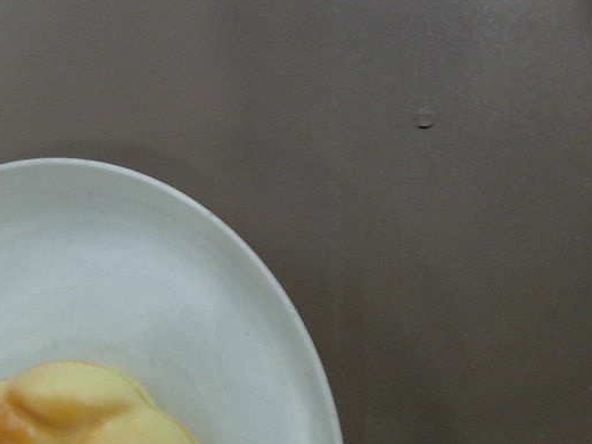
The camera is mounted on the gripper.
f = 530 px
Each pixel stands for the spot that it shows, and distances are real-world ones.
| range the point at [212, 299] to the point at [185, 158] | 5 cm. |
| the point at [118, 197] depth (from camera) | 18 cm. |
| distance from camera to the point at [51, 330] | 19 cm. |
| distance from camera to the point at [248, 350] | 18 cm. |
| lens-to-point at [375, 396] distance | 17 cm. |
